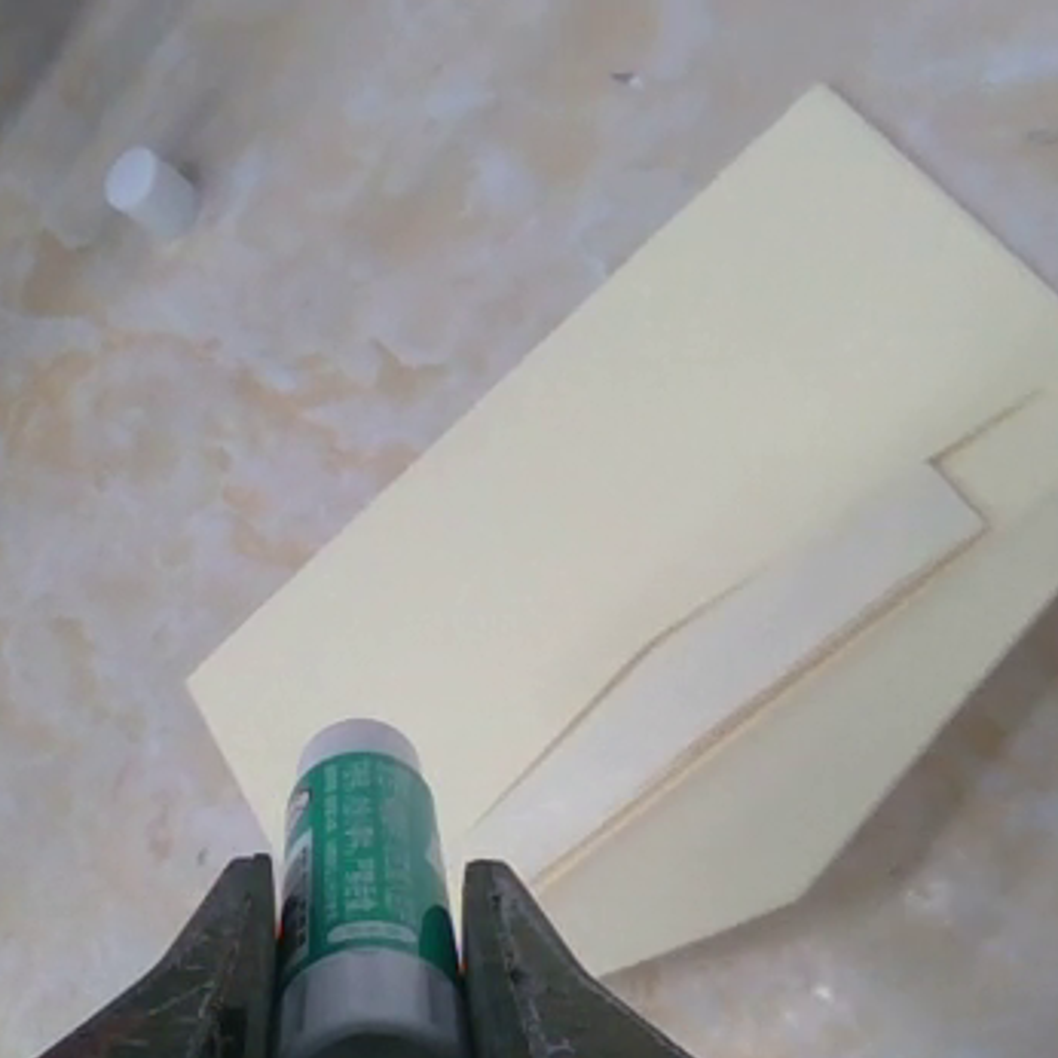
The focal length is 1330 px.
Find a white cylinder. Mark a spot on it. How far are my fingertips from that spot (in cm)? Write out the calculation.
Where the fingertips would meet: at (384, 892), depth ≈ 14.9 cm
White cylinder: at (154, 197), depth ≈ 39.1 cm
Forward = object depth - fingertip depth = 39.1 - 14.9 = 24.2 cm
Right of the fingertips ≈ -7.5 cm
Down from the fingertips ≈ -17.2 cm
Distance = sqrt(forward^2 + right^2 + down^2) = sqrt(24.2^2 + (-7.5)^2 + (-17.2)^2) = 30.6 cm
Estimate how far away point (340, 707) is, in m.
0.342
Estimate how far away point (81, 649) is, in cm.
39.6
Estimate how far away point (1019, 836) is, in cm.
25.7
